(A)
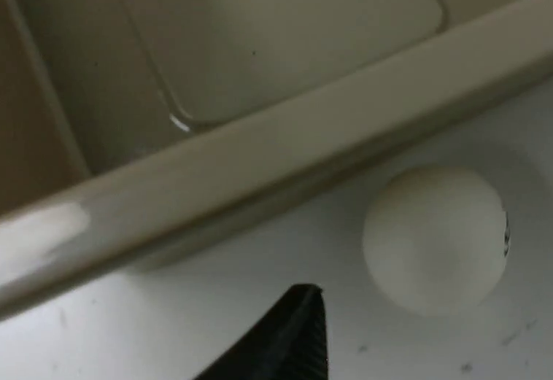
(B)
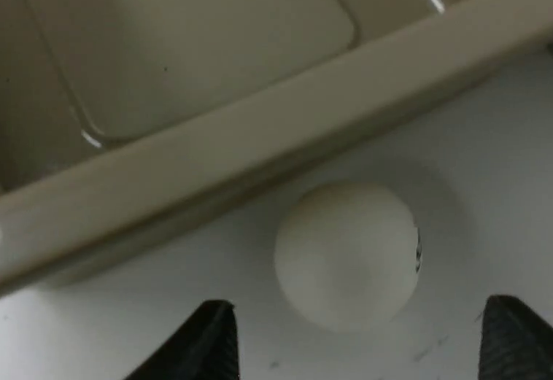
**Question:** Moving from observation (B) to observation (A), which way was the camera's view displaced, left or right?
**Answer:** left

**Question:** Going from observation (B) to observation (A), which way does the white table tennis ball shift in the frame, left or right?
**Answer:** right

